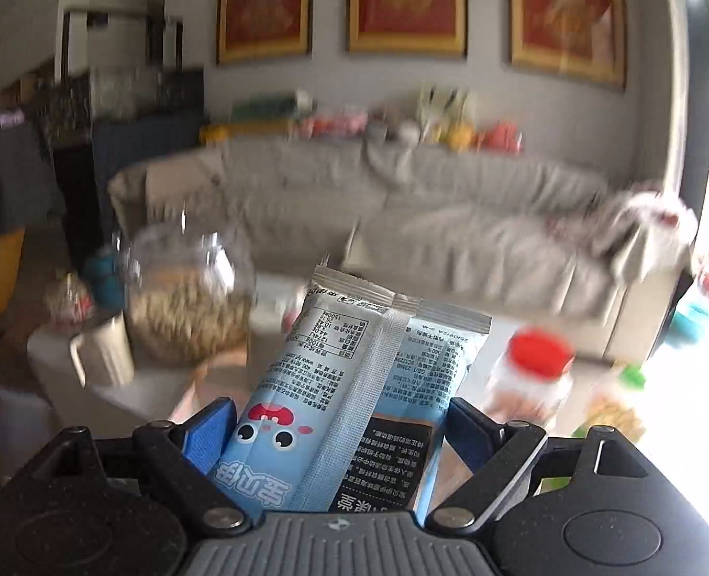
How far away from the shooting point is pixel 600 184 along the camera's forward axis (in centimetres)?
161.7

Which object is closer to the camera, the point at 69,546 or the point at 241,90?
the point at 69,546

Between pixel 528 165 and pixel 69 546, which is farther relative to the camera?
pixel 528 165

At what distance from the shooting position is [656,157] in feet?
4.475

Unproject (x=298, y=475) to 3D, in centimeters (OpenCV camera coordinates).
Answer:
(-1.7, 5.6, 10.7)

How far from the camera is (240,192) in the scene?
1942 millimetres

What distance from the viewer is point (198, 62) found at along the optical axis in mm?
2207

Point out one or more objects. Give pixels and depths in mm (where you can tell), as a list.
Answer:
- grey sofa (439, 219): 1548 mm
- red-capped plastic jar (533, 376): 326 mm
- light blue snack packet (360, 391): 125 mm
- glass jar (187, 297)

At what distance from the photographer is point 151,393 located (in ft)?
2.072

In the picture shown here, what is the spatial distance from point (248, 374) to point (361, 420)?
0.352 m

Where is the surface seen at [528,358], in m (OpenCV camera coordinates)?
(0.160, 0.063, 0.329)

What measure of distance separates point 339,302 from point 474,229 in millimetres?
1425

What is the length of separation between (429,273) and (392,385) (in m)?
1.338

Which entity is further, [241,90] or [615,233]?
[241,90]

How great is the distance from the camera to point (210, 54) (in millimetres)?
2162

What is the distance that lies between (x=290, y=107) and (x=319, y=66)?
0.340 meters

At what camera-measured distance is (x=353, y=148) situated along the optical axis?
197.1cm

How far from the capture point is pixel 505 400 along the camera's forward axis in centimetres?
34.4
